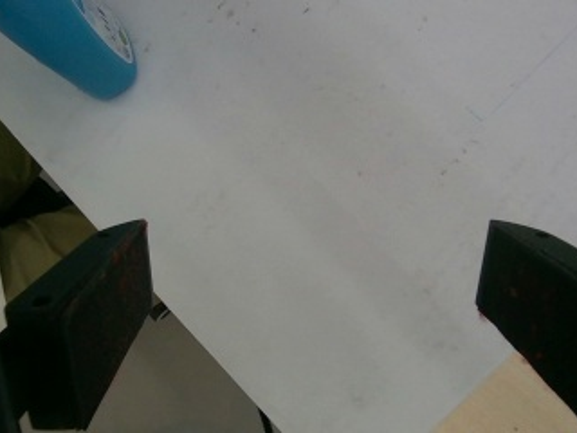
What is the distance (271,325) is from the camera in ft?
0.90

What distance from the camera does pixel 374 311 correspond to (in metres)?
0.27

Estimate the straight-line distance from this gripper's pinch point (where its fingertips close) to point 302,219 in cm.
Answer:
16.5

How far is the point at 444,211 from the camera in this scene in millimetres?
268

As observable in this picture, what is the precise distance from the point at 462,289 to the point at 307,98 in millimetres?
169

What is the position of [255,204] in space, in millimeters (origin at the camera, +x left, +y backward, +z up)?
(24, -281, 8)

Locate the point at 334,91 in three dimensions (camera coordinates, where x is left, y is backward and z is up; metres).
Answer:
(-0.033, -0.280, 0.089)

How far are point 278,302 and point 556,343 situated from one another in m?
0.21

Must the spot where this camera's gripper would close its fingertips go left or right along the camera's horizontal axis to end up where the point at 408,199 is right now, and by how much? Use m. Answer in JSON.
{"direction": "right", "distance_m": 0.076}

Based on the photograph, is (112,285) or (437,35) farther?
(437,35)

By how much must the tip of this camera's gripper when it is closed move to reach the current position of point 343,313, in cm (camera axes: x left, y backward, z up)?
(-3.2, -15.8, -5.8)

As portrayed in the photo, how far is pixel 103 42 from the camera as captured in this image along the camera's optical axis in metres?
0.25

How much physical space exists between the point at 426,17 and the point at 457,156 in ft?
0.33

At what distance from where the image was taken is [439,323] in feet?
0.87

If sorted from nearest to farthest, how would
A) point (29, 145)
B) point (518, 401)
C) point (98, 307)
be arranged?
point (98, 307) < point (518, 401) < point (29, 145)

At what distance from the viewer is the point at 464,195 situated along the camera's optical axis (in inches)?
10.51

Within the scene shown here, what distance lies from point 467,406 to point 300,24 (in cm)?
28.8

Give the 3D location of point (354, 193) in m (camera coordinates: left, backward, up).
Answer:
(-0.046, -0.274, 0.016)

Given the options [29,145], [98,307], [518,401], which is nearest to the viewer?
[98,307]

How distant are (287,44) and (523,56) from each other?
0.530 feet

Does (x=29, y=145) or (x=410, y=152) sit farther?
(x=29, y=145)

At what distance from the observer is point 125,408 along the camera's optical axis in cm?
89.9

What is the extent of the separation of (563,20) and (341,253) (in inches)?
8.50

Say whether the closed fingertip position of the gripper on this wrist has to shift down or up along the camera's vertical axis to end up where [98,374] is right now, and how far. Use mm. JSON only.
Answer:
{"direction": "down", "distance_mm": 21}

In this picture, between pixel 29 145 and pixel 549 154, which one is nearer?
pixel 549 154

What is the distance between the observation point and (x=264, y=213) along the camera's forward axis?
0.28m

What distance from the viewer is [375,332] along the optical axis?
26.8 centimetres
